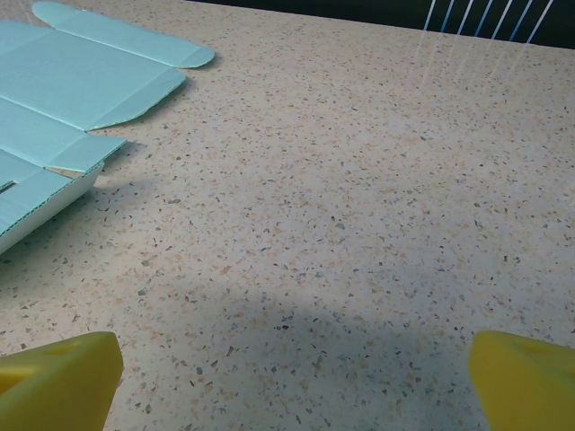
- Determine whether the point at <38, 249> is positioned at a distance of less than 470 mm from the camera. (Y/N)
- Y
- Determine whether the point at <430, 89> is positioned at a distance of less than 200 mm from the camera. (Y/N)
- N
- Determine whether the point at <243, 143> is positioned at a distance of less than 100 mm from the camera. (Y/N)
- N
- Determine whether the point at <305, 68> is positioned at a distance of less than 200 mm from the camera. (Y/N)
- N
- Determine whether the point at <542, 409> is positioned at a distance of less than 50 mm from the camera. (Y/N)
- N
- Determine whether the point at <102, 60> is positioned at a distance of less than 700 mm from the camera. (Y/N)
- Y
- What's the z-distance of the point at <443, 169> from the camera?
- 241 mm
